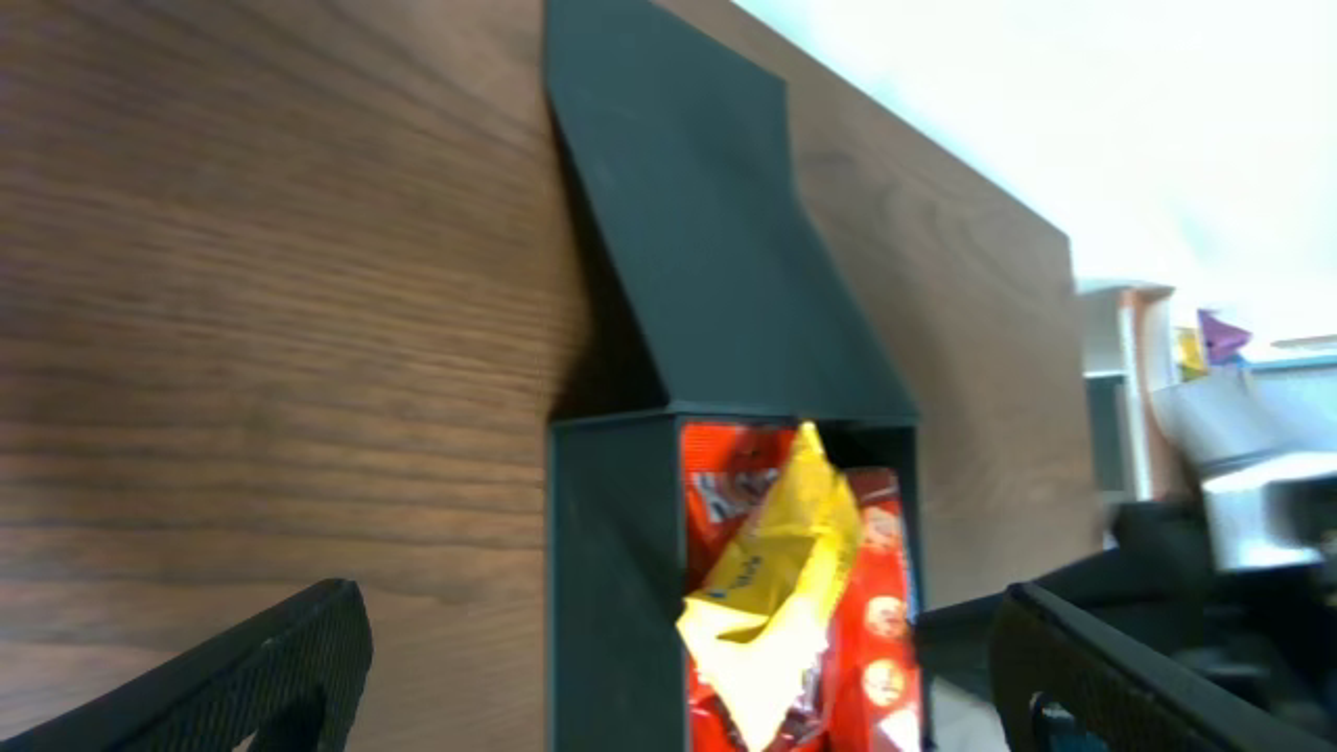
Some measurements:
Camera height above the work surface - 260 mm
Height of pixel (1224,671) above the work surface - 227 mm
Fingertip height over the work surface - 188 mm
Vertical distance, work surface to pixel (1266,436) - 244 mm
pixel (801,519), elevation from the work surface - 103 mm
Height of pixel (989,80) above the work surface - 73 mm
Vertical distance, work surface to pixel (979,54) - 81 mm
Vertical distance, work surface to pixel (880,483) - 86 mm
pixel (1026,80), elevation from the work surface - 94 mm
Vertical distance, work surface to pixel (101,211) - 0 mm
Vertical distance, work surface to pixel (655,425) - 68 mm
